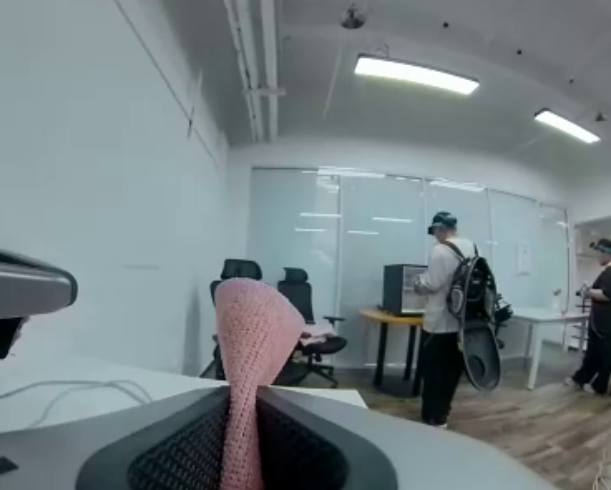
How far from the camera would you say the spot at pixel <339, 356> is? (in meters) 2.817 meters
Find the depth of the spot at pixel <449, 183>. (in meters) 3.223 meters
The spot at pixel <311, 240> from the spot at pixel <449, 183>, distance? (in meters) 2.030 meters
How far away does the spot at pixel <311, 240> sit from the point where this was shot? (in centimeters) 293.9 centimeters
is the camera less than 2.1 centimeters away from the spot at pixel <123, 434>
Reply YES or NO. NO
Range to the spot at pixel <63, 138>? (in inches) 21.0 inches
